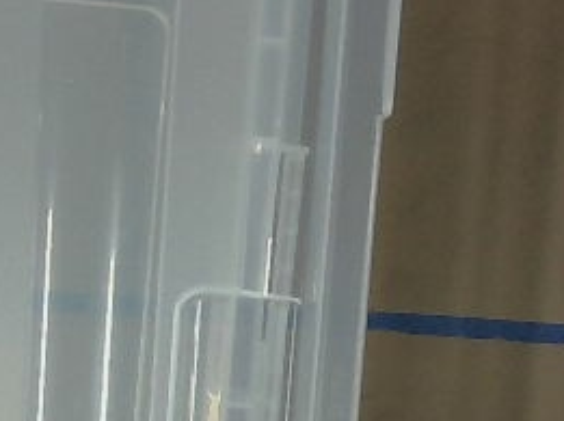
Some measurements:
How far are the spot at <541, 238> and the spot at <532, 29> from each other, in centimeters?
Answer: Somewhere around 10 cm.
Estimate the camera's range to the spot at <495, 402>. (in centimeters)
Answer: 48 cm from the camera.
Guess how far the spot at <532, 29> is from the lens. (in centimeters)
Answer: Its depth is about 47 cm.
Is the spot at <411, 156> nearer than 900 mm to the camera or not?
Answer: yes
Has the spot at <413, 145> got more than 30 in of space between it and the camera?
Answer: no
